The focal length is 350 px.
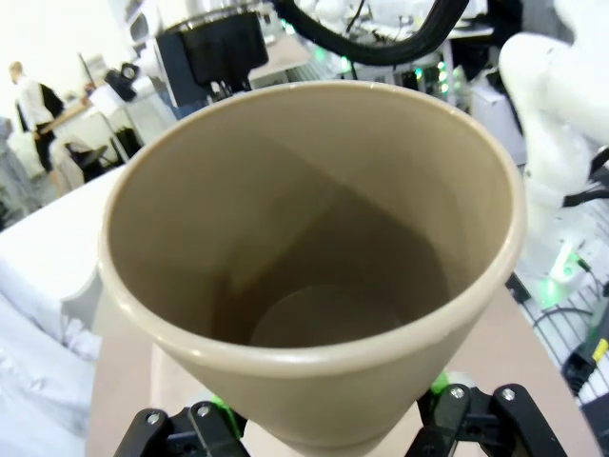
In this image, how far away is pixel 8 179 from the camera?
9.872 ft

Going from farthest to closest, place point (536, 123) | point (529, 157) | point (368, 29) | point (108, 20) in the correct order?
point (108, 20)
point (368, 29)
point (529, 157)
point (536, 123)

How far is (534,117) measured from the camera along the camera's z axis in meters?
0.407

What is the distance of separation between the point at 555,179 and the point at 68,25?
4184 mm

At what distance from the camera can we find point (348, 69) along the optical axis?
166.8 cm

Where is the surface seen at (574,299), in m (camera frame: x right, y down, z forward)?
(0.479, 0.116, 0.471)

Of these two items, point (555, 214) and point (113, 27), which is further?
point (113, 27)

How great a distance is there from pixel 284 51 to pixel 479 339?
6.023 ft

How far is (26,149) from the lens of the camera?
3.260m

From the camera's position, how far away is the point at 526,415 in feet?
0.239

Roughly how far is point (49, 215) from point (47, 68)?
3296 mm

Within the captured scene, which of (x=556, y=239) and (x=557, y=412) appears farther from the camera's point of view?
(x=556, y=239)

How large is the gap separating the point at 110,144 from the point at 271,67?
7.456ft

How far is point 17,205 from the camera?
3203mm

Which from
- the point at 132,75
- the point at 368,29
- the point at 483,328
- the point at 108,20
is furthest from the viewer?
the point at 108,20

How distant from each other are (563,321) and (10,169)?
4.725 m

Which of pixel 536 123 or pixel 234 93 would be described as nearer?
pixel 234 93

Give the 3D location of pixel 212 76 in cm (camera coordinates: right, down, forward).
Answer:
(-7.2, -12.6, 25.1)

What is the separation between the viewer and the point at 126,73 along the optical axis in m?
0.232

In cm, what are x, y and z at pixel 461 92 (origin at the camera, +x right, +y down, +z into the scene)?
(108.1, -96.8, 207.0)

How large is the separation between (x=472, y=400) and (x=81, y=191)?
126.2cm

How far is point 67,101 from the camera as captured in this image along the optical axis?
317.6 cm

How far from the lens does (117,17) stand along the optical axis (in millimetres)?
2703
